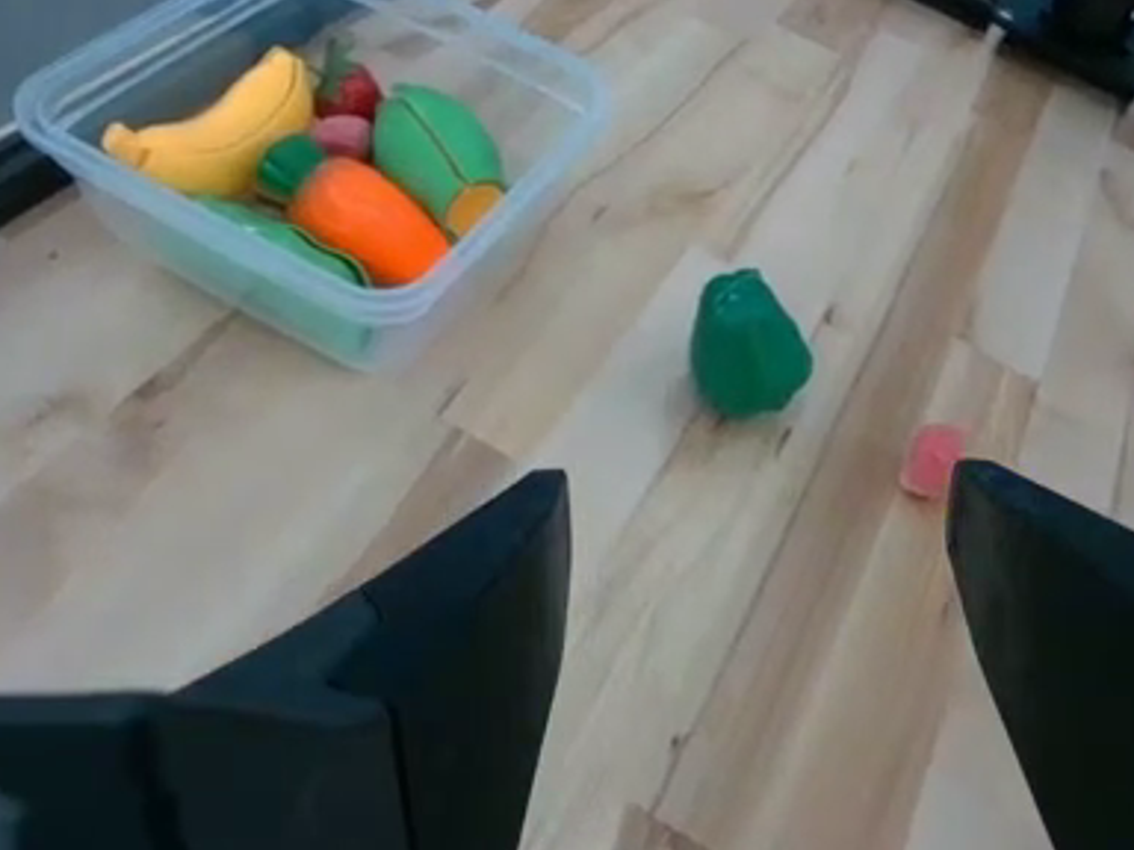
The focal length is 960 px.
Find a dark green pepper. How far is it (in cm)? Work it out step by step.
Position in the image: (754, 361)
Edges: (701, 294), (783, 406)
Span in the image = sqrt((783 - 701)^2 + (406 - 294)^2) = 139 px
Actual span ≈ 5.5 cm
Depth = focal length * actual span / span in the image = 960 * 5.5 / 139 = 38.0 cm
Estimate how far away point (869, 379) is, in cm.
43.0
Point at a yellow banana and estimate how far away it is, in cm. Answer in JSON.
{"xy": [202, 151], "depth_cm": 37.6}
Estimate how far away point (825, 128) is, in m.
0.55
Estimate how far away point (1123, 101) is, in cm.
64.6
